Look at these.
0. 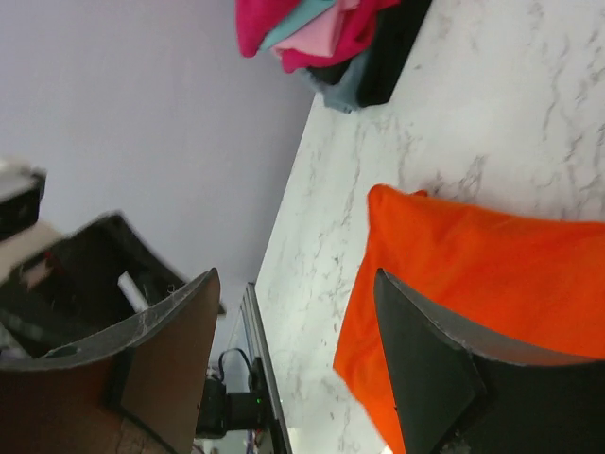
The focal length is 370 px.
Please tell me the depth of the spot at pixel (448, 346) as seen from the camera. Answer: It's roughly 7.6 cm from the lens.
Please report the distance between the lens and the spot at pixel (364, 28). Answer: I'd estimate 38.8 cm.
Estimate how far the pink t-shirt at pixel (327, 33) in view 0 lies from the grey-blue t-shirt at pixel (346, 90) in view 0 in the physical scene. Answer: That's roughly 7.4 cm.
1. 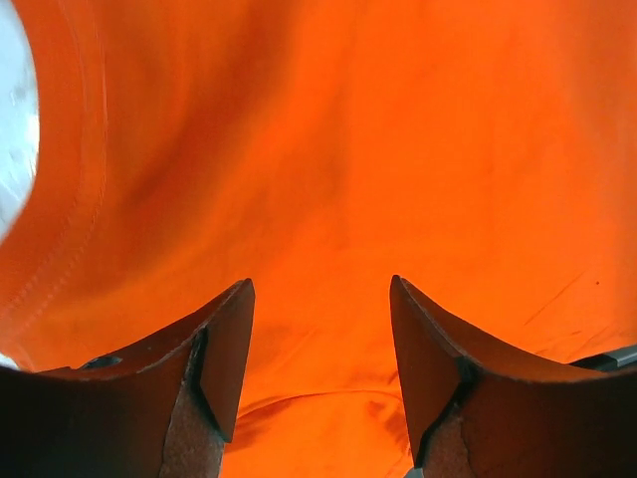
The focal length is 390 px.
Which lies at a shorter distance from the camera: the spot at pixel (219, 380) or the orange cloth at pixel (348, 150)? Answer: The spot at pixel (219, 380) is closer.
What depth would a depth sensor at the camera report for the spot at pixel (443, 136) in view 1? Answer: Close to 24.3 cm.
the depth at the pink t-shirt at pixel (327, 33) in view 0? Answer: 39.6 cm or so.
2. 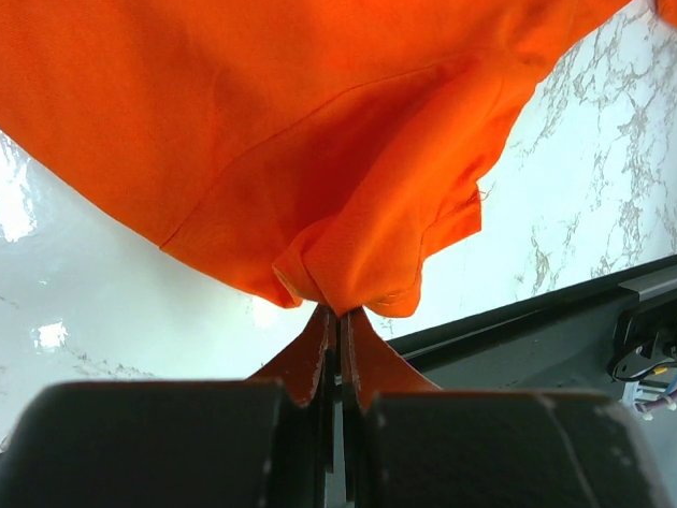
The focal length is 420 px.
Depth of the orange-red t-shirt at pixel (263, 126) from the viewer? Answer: About 17.0 cm from the camera.
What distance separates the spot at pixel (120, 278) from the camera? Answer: I'd estimate 16.3 cm.
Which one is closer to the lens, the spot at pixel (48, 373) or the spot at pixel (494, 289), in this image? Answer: The spot at pixel (48, 373) is nearer.
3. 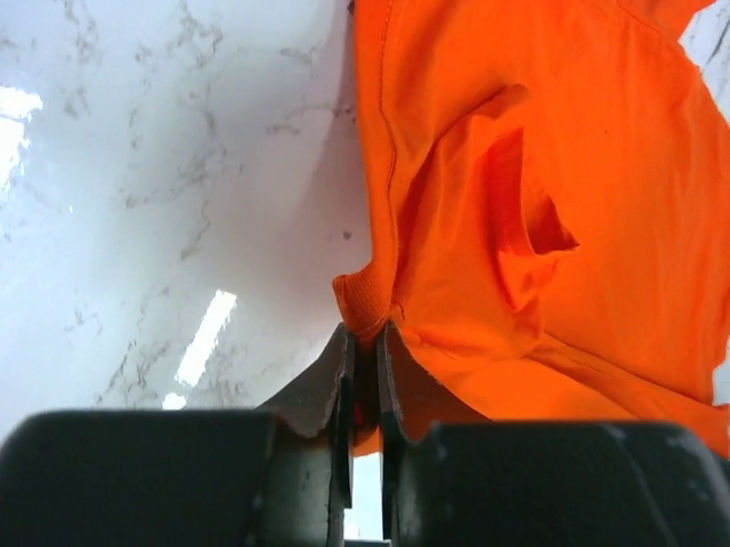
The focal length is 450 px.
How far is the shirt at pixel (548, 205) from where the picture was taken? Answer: Maybe 29.7 cm.
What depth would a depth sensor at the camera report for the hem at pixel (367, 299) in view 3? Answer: That's 12.9 cm.
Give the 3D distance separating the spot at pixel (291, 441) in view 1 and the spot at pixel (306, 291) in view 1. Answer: approx 10.1 cm
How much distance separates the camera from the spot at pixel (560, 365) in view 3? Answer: The camera is 32.3 cm from the spot at pixel (560, 365) in view 3.
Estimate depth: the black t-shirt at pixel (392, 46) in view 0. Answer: 40.4 cm from the camera.
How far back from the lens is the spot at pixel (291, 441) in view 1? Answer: The spot at pixel (291, 441) in view 1 sits about 24.7 cm away.
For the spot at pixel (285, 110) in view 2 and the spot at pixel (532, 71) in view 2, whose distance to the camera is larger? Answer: the spot at pixel (532, 71) in view 2
